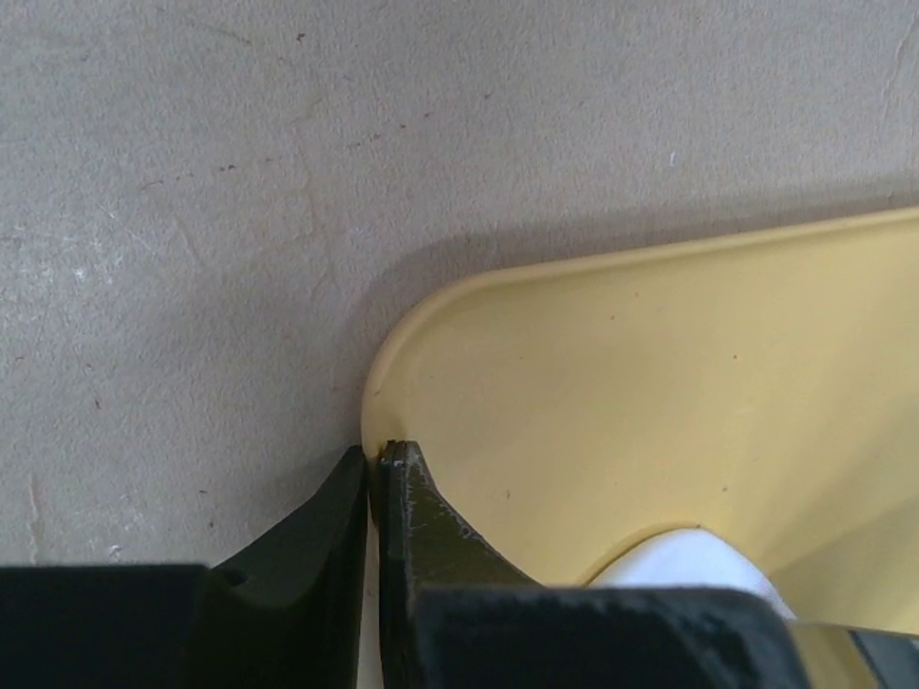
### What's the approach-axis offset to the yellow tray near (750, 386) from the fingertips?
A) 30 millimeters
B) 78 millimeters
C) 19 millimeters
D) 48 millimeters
A)

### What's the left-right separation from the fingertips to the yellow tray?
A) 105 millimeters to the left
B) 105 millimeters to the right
B)

